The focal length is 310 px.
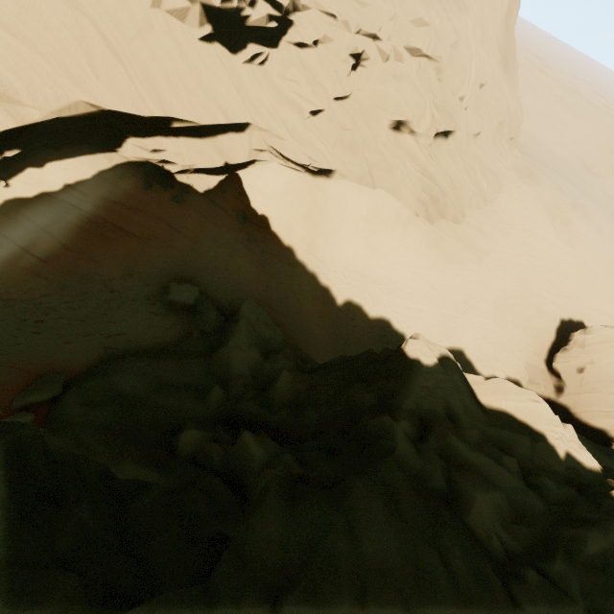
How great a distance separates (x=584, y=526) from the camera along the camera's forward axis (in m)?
6.09

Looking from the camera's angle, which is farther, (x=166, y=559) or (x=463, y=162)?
(x=463, y=162)

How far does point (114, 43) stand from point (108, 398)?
44.1ft

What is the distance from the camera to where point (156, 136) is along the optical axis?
1534 cm

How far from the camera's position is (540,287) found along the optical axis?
29.2 metres

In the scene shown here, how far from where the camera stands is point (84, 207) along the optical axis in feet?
45.9

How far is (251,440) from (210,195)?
49.8 feet

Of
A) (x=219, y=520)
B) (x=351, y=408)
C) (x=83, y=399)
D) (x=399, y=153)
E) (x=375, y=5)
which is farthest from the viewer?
(x=399, y=153)

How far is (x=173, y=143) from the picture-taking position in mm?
16062

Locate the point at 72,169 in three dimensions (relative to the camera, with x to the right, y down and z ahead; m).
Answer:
(-10.49, -6.16, 13.73)

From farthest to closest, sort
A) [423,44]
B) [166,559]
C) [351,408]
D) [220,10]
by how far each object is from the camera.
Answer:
[423,44] → [220,10] → [351,408] → [166,559]

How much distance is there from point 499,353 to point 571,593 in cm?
2266

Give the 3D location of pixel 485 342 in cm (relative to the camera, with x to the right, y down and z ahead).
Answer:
(1472, 296, 2525)

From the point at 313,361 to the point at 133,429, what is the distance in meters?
7.51

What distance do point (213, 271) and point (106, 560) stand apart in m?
14.8

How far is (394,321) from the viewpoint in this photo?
2364cm

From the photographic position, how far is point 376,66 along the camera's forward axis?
19.8 meters

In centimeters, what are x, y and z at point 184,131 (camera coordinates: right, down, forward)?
(-647, -926, 1623)

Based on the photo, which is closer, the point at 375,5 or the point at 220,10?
the point at 220,10

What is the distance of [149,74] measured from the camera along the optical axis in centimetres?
1314

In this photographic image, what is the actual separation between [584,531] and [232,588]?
6.79 metres

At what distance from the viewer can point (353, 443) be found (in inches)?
315

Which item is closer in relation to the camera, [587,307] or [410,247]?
[410,247]
